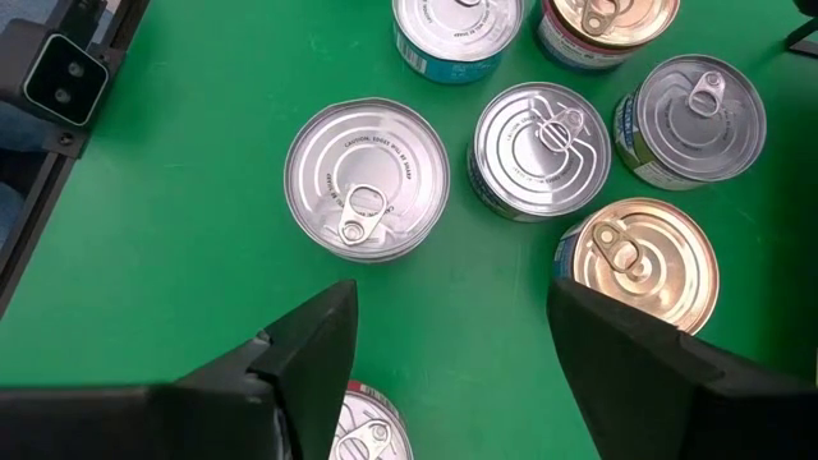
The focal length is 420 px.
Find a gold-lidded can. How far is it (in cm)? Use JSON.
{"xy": [634, 253], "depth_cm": 24.0}
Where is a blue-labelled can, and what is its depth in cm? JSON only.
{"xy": [455, 33], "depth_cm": 26.3}
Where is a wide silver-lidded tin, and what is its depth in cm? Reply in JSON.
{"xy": [367, 161], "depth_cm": 21.7}
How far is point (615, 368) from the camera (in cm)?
7.5
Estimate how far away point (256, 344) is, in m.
0.070
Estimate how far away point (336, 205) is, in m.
0.212
